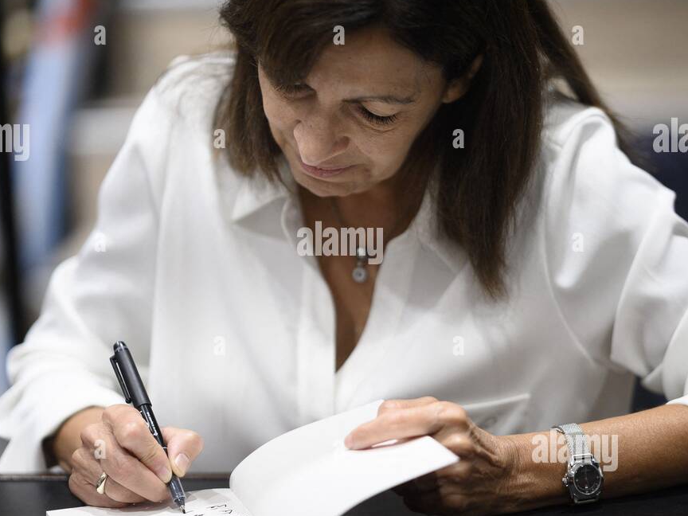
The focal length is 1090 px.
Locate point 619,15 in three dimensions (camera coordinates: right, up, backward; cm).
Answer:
(61, 54, -242)

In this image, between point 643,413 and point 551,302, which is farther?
point 551,302

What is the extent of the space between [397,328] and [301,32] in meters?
0.39

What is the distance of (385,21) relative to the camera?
41.5 inches

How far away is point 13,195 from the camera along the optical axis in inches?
99.8

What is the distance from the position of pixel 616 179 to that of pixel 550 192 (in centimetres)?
8

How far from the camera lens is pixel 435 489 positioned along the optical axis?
0.98 meters

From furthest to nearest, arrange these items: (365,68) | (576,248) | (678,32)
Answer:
(678,32), (576,248), (365,68)

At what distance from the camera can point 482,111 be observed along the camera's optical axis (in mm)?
1236

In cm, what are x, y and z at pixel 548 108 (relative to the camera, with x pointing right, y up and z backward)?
(25, 18, -133)

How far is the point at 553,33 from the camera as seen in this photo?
1.27m

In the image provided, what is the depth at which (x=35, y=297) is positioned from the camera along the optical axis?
8.44ft

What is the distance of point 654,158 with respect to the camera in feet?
5.09

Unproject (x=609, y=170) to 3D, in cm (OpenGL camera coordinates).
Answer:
(31, 10, -127)

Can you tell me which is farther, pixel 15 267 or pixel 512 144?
pixel 15 267

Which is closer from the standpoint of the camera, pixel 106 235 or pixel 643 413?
pixel 643 413

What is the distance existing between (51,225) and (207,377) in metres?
1.36

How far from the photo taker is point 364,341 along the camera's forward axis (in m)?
1.27

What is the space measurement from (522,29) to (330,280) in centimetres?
37

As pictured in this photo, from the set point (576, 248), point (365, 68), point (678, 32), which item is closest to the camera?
point (365, 68)

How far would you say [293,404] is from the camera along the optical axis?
1295 millimetres

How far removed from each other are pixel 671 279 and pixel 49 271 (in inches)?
66.0

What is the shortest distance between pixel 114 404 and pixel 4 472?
19 cm
